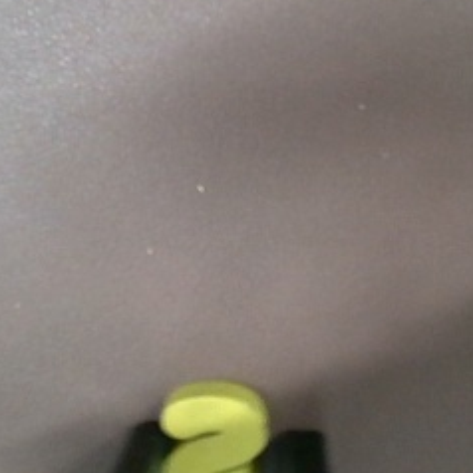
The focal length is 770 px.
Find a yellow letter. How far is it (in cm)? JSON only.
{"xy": [219, 420], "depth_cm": 14.6}
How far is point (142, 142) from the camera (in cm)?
14.6
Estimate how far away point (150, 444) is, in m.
0.149
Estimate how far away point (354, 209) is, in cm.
14.8
